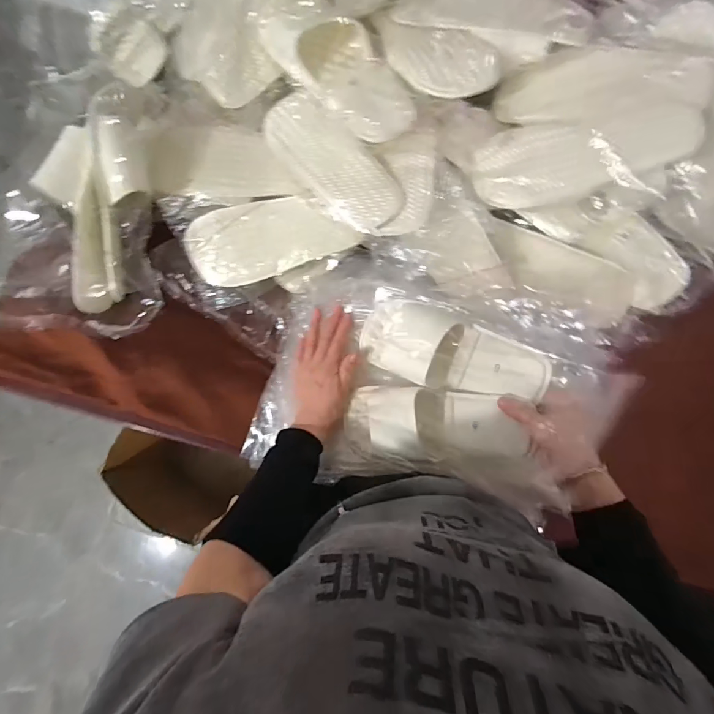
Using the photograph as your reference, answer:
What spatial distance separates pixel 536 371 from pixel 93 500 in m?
1.458

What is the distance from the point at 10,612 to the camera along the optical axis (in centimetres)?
127.9

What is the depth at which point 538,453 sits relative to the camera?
1.544 ft

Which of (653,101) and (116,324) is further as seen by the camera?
(116,324)

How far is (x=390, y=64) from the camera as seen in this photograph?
1.680 feet

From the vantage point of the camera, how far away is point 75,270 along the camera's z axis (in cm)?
51.7

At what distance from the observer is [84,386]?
22.99 inches

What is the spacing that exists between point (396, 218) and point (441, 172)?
9.8 centimetres

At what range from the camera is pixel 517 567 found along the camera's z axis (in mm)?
266

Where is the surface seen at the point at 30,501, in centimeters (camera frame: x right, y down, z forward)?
(-104.6, 46.3, 131.2)

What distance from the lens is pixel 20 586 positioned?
1.297 metres

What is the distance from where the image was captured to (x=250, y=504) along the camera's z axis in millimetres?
469

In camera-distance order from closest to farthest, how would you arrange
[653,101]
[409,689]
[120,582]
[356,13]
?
[409,689] < [653,101] < [356,13] < [120,582]

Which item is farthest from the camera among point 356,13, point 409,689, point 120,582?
point 120,582

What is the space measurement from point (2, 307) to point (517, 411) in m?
0.704

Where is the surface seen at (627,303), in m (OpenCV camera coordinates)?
(0.356, -0.070, 0.538)

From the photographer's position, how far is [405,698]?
181mm

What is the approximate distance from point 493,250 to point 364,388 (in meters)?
0.252

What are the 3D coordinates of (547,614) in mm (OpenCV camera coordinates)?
(110, 149, 236)

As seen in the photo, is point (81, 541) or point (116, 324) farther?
point (81, 541)

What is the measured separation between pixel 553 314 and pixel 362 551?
0.381 meters

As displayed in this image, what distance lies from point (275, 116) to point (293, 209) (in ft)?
0.409

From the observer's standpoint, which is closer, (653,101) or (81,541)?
(653,101)
